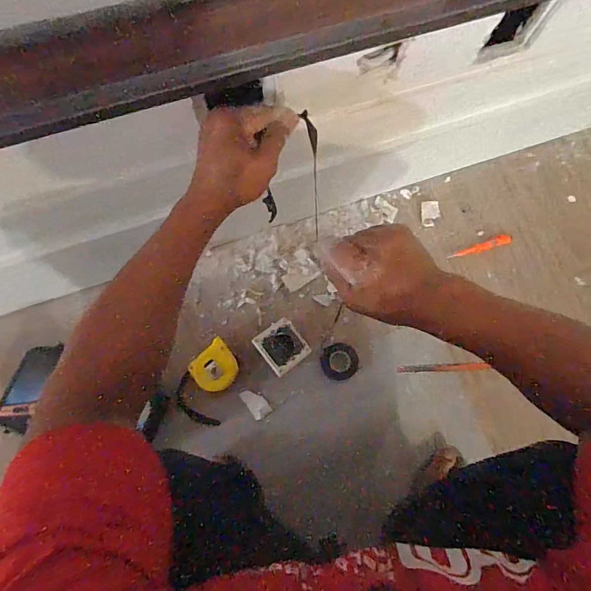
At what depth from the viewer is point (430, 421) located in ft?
2.345

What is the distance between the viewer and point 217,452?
26.38 inches

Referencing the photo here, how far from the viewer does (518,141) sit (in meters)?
0.853

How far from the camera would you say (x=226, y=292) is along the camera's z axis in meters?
0.748

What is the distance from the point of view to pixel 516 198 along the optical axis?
2.657 feet

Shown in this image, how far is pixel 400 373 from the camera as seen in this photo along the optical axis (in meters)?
0.721

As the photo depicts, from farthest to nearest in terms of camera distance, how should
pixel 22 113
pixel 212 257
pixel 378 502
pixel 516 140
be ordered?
pixel 516 140 > pixel 212 257 > pixel 378 502 > pixel 22 113

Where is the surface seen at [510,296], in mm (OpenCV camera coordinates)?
(414, 1, 763)

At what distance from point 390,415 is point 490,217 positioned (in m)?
0.439

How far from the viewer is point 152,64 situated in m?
0.438

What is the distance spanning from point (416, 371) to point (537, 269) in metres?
0.316

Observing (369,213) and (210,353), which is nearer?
(210,353)

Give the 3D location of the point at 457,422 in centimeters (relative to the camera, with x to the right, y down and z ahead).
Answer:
(29.3, 23.0, 71.9)

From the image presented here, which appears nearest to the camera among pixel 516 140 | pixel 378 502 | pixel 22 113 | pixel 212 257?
pixel 22 113

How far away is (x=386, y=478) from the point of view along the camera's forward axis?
2.230 feet

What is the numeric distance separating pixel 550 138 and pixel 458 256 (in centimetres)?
34.9

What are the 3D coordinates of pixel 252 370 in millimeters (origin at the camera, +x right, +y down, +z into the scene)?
(-77, 135, 716)

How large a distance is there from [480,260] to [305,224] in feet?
1.137

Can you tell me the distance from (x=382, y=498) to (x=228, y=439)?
0.278m

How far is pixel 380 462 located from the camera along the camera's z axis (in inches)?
27.04

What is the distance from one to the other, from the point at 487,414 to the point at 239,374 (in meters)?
0.458

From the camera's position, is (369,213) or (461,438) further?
(369,213)

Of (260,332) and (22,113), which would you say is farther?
(260,332)
